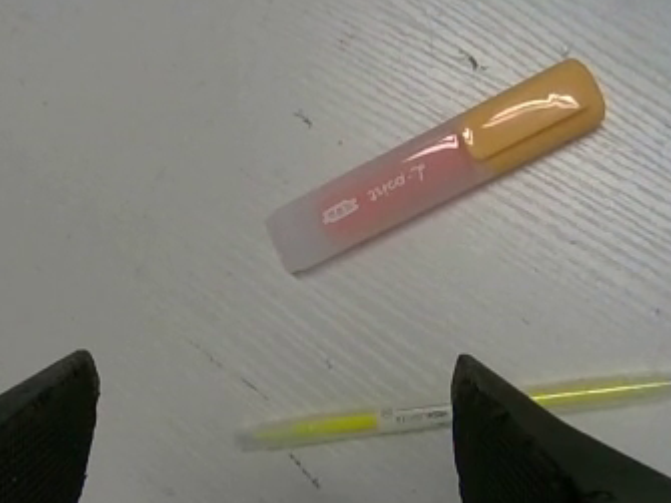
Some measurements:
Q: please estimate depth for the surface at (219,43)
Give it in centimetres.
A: 29.6
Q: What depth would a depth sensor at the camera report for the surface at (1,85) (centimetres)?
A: 31.7
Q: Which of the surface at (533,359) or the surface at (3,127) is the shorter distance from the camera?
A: surface at (533,359)
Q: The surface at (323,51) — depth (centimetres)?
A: 28.7
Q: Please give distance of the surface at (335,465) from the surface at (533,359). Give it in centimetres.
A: 7.8
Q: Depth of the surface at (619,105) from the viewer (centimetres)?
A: 26.2
